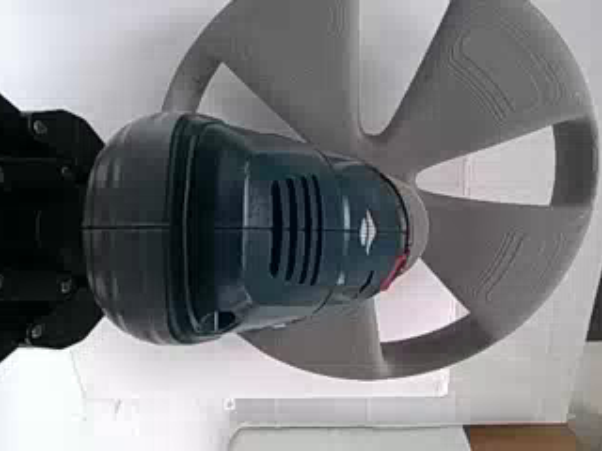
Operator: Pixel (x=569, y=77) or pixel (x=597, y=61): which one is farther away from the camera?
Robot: pixel (x=597, y=61)
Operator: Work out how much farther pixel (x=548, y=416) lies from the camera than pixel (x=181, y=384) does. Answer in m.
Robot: 0.754 m
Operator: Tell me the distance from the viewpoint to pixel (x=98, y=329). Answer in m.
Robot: 0.412 m
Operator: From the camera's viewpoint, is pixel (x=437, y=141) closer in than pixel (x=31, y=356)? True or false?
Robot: true
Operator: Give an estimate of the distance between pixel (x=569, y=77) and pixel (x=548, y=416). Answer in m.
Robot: 1.296 m
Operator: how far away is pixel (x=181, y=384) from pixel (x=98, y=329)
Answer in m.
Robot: 0.104 m
